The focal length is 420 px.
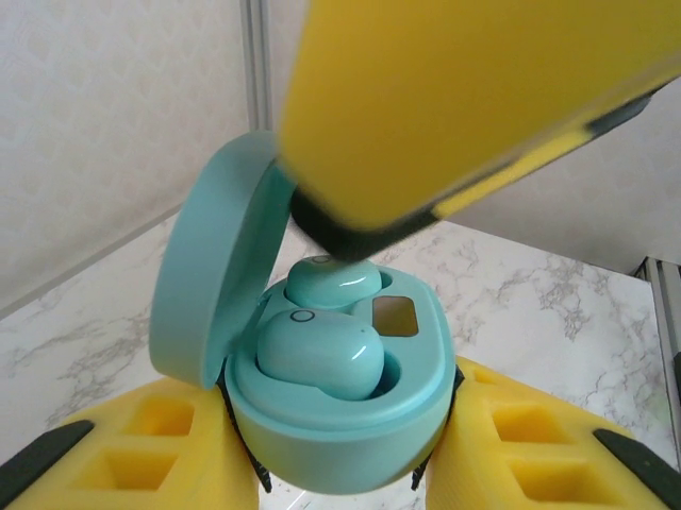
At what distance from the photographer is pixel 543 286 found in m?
0.586

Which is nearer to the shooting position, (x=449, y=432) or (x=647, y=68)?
(x=647, y=68)

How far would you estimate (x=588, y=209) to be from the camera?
2.174 feet

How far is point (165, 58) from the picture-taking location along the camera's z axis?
0.614 m

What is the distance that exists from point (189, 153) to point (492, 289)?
545 mm

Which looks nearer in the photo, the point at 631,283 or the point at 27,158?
the point at 27,158

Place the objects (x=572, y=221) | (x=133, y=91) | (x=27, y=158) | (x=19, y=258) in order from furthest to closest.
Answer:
1. (x=572, y=221)
2. (x=133, y=91)
3. (x=19, y=258)
4. (x=27, y=158)

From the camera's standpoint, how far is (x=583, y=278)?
0.605 metres

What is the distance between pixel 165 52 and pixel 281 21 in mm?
233

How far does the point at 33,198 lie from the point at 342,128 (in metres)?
0.600

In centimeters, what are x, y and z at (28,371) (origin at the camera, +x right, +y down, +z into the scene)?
(-32.2, 12.1, 43.0)

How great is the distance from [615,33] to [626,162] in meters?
0.709

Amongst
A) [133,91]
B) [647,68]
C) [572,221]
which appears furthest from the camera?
[572,221]

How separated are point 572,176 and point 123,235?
0.711 metres

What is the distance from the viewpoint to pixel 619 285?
598mm

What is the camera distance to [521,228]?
0.733 metres

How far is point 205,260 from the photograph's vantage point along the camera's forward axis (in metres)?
0.051

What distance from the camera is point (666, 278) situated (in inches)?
24.29

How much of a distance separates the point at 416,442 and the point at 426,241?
613mm

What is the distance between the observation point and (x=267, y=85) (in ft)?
2.679

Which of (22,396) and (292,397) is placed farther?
(22,396)

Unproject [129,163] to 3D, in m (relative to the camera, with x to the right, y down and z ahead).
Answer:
(-0.311, -0.137, 0.620)

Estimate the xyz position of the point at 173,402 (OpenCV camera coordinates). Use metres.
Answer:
(-0.026, 0.023, 0.066)
